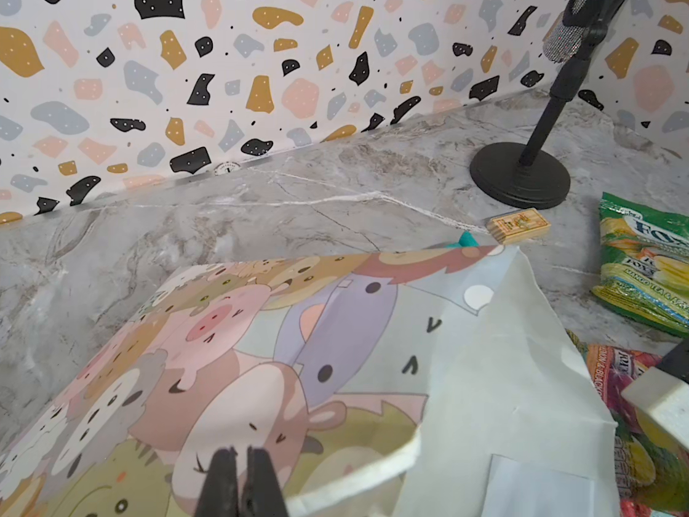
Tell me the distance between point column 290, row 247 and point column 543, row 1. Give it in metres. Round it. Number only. 0.53
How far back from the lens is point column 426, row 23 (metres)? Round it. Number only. 0.60
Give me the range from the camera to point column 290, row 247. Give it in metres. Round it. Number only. 0.48
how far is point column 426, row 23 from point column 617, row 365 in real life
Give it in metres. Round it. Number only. 0.45
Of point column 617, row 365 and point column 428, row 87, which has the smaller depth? point column 617, row 365
